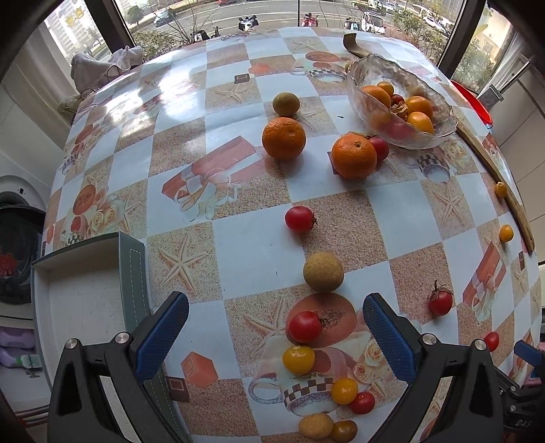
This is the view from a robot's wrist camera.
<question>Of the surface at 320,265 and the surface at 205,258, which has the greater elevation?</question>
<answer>the surface at 320,265</answer>
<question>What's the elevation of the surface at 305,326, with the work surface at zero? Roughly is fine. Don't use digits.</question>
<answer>two centimetres</answer>
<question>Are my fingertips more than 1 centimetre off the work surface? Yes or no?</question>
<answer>yes</answer>
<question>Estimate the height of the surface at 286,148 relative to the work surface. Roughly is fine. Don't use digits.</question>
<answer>two centimetres</answer>
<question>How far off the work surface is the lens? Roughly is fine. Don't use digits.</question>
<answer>fifteen centimetres</answer>
